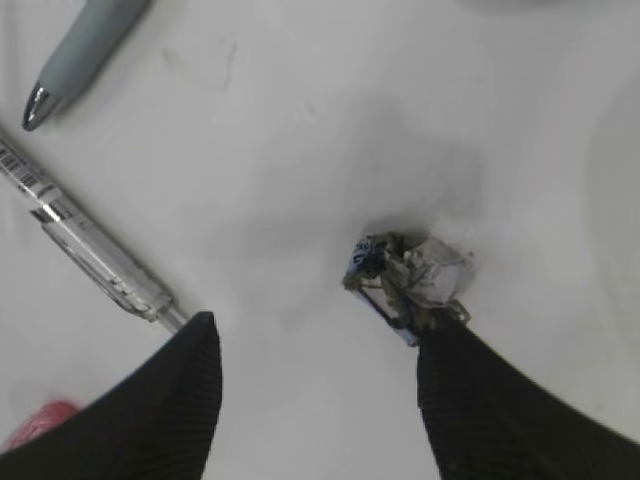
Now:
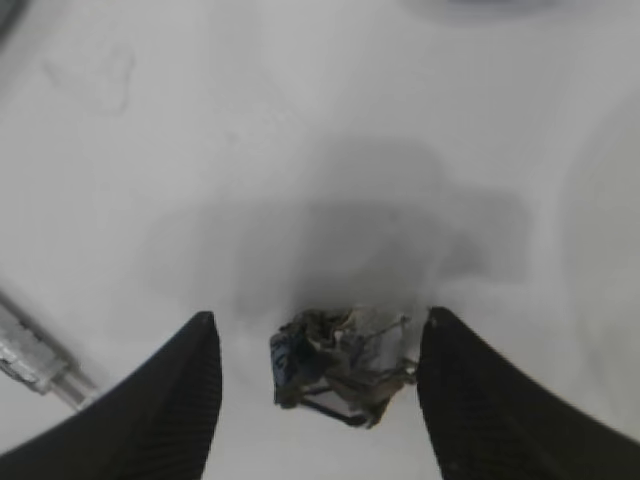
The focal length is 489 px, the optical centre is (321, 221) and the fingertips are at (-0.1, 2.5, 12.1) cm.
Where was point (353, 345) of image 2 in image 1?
[417, 268]
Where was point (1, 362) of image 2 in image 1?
[120, 294]
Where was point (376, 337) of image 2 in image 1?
[436, 268]
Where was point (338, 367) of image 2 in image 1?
[397, 277]
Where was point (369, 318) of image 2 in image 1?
[435, 249]
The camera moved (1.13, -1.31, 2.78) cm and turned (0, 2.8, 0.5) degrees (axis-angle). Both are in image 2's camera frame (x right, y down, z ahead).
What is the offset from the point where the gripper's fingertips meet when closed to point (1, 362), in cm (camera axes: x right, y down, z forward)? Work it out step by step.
Same point in image 1: (120, 294)
Lens distortion: small
With the camera's turn undone = (120, 294) rotated by (0, -2.8, -0.5) degrees = (92, 297)
Disparity in x = 92 − 1 = 91 px
Pixels from centre = 92 − 321 = -229 px
Depth = (focal length × move right − pixels from centre × move ahead) / disparity = (489 × 1.13 − (-229) × 2.78) / 91 = (552.57 − (-636.62)) / 91 = 1189.19 / 91 = 13.1 cm
Right of the camera = (x − centre x) × depth / focal length = (1 − 321) × 13.1 / 489 = -8.6 cm
Down from the camera = (y − centre y) × depth / focal length = (362 − 221) × 13.1 / 489 = 3.8 cm
Offset = (right, down, depth) − fingertips = (-8.6, 3.8, 13.1) − (-0.1, 2.5, 12.1) = (-8.5, 1.3, 1.0) cm
Would the fingertips close on that exact spot? no
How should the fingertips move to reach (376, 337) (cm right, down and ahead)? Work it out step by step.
Same point in image 1: (436, 268)
Lens distortion: small
With the camera's turn undone = (436, 268) rotated by (0, -2.8, -0.5) degrees = (411, 267)
Disparity in y = 267 − 337 = -70 px
Pixels from centre = 267 − 221 = 46 px
Depth = (focal length × move down − pixels from centre × move ahead) / disparity = (489 × (-1.31) − 46 × 2.78) / (-70) = (-640.59 − 127.88) / (-70) = -768.47 / (-70) = 11.0 cm
Right of the camera = (x − centre x) × depth / focal length = (376 − 321) × 11.0 / 489 = 1.2 cm
Down from the camera = (y − centre y) × depth / focal length = (337 − 221) × 11.0 / 489 = 2.6 cm
Offset = (right, down, depth) − fingertips = (1.2, 2.6, 11.0) − (-0.1, 2.5, 12.1) = (1.3, 0.1, -1.1) cm
Would the fingertips close on that exact spot? yes
